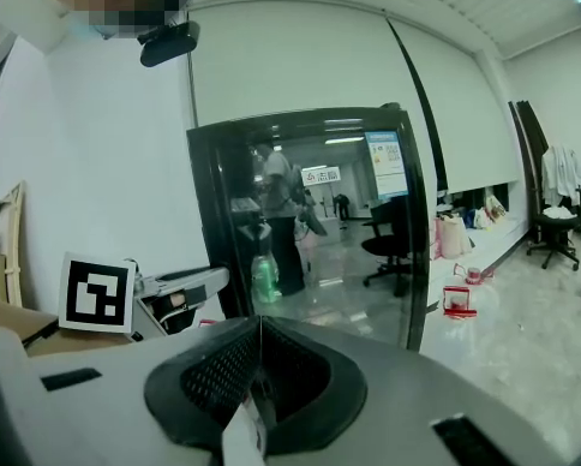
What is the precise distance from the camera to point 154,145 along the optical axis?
0.681 m

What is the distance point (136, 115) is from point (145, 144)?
0.631 feet

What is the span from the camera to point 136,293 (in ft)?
0.425

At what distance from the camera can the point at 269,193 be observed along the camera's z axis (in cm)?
25.1

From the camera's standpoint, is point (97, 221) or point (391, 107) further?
point (97, 221)

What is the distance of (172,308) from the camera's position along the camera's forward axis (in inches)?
6.25

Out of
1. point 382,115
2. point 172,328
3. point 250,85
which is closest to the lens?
point 172,328

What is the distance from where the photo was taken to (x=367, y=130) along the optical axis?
0.896ft

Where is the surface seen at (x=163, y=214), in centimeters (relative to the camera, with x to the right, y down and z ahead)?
(-59.6, -8.9, 73.0)

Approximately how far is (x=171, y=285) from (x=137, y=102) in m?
1.097

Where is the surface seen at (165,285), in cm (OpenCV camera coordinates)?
(-13.3, 5.7, 16.3)

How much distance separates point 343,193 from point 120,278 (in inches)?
11.91

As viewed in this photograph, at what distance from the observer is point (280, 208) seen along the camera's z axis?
10.10 inches

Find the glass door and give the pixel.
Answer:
(323, 227)

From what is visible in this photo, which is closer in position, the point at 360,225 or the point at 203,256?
the point at 360,225

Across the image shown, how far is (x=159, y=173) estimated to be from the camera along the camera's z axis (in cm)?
70.4

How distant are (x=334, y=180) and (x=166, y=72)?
1.101m

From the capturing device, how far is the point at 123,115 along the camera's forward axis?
61.0cm
